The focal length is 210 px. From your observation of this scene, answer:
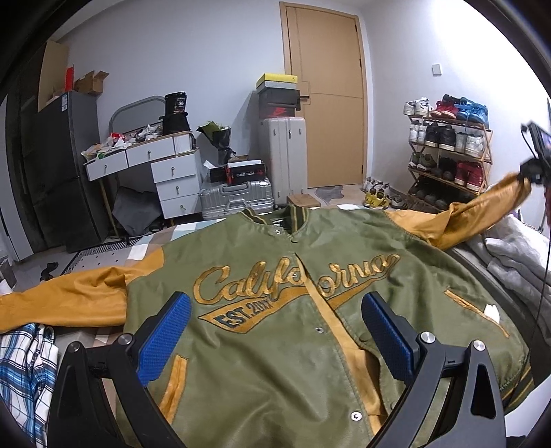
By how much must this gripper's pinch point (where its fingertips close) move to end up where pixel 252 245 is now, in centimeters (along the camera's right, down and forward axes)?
(-4.1, -1.2, 22.1)

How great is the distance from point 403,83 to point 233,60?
1.613m

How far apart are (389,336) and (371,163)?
2.509m

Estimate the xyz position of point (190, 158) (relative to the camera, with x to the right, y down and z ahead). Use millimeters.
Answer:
(-637, -541, 1392)

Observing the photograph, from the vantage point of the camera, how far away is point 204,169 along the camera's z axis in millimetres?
1570

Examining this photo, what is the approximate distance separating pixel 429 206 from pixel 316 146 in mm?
1276

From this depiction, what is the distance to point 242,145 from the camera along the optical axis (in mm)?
1859

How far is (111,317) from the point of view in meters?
0.180

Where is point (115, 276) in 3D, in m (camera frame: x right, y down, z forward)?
(-0.218, 0.060, 0.217)

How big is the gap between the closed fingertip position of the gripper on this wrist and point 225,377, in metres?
0.107

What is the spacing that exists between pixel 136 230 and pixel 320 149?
1.952 meters

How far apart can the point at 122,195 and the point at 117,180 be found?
6.87 inches

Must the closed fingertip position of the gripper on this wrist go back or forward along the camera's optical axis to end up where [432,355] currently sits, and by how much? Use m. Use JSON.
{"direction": "back", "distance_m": 0.079}

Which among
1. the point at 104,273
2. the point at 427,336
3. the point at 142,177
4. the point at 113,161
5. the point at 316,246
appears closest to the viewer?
the point at 427,336

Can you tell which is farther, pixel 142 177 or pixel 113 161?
pixel 142 177

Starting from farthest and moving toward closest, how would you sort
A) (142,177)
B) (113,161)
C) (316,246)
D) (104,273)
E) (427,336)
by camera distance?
(142,177) > (113,161) > (316,246) > (104,273) > (427,336)

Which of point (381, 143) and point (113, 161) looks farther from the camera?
point (381, 143)

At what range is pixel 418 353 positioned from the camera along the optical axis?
0.187ft

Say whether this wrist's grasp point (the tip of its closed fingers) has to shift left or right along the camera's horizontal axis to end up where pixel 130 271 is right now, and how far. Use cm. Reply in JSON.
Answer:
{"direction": "left", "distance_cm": 20.1}

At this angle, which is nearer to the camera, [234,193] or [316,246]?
[316,246]

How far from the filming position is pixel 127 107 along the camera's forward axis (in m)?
1.352

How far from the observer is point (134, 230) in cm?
151.6

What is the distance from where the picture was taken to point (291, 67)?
1599mm

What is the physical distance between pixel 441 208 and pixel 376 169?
1129 millimetres

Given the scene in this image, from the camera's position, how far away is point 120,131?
4.692 ft

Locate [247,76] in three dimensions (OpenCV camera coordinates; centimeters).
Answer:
(-27.6, -145.3, 156.0)

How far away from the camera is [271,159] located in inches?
58.57
